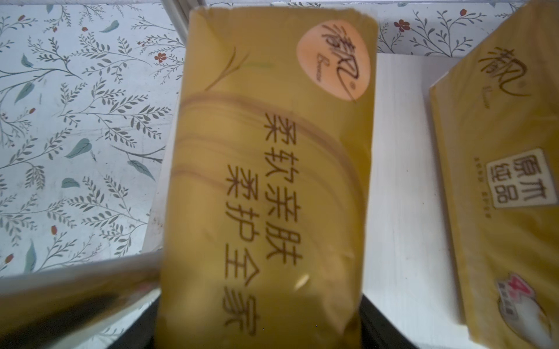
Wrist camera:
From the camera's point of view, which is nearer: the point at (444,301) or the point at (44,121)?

The point at (444,301) is nearer the lens.

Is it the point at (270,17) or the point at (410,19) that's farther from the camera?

The point at (410,19).

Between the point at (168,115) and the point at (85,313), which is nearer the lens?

The point at (85,313), it seems.

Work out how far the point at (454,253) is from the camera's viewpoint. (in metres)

Roughly 0.124 metres.

